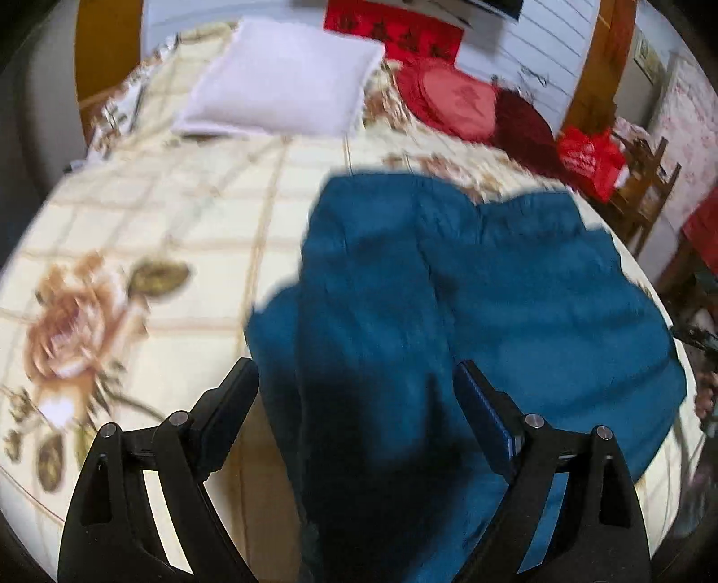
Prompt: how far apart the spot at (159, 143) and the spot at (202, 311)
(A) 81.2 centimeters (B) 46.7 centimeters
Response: B

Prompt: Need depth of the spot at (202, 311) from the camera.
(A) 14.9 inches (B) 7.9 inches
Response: B

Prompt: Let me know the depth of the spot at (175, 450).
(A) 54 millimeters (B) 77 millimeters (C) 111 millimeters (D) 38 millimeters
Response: A

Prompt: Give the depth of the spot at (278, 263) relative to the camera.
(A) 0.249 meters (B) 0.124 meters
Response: A

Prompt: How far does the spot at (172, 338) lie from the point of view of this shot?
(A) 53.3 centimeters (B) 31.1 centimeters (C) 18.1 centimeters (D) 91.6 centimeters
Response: C

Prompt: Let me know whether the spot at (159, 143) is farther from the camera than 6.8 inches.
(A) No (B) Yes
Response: B

